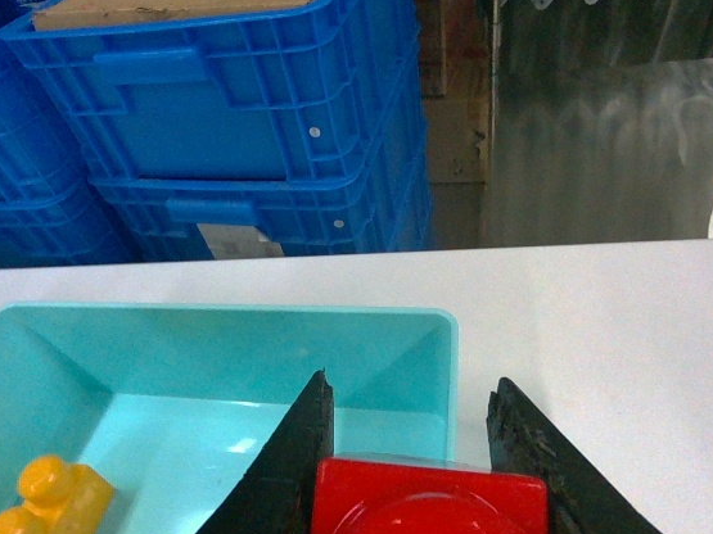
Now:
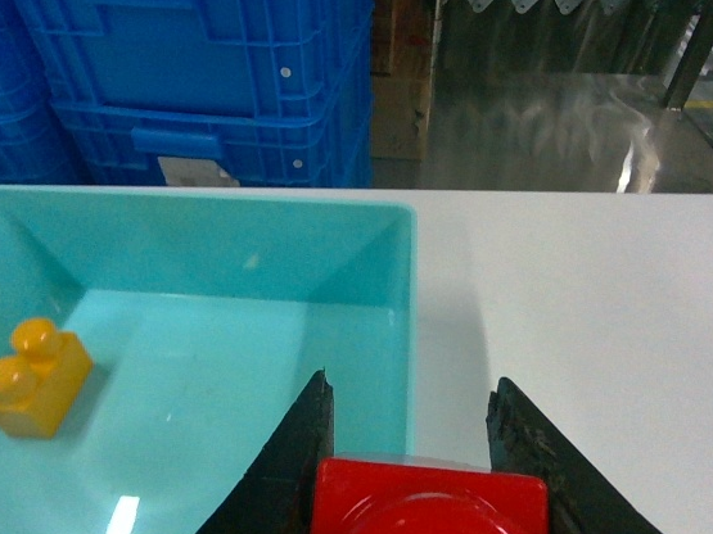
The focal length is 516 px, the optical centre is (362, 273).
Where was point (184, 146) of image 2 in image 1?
[219, 215]
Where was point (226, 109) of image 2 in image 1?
[258, 174]
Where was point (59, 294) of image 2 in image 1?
[87, 401]
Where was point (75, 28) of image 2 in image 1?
[101, 108]
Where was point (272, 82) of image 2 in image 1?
[302, 144]
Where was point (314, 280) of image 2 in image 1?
[348, 385]
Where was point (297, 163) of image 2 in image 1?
[338, 223]
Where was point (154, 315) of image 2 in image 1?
[181, 424]
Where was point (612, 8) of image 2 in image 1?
out of view
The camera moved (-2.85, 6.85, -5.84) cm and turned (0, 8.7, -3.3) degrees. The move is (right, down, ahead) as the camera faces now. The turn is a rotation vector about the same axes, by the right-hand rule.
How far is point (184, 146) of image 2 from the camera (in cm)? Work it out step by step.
In image 1: (219, 215)
Lens distortion: small
Corrected for the turn = (219, 215) rotated by (0, -8.7, 3.3) degrees = (134, 201)
Shift in y = 201 - 146 = 55 px
Pixels from centre = 201 - 273 = -72 px
Depth = (focal length * move down - pixels from centre * move ahead) / shift = (516 * 6.85 - (-72) * (-5.84)) / 55 = (3534.6 - 420.48) / 55 = 3114.12 / 55 = 56.6 cm
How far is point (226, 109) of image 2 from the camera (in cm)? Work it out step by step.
In image 1: (258, 174)
Lens distortion: small
Corrected for the turn = (258, 174) rotated by (0, -8.7, 3.3) degrees = (180, 161)
Shift in y = 161 - 109 = 52 px
Pixels from centre = 161 - 273 = -112 px
Depth = (focal length * move down - pixels from centre * move ahead) / shift = (516 * 6.85 - (-112) * (-5.84)) / 52 = (3534.6 - 654.08) / 52 = 2880.52 / 52 = 55.4 cm
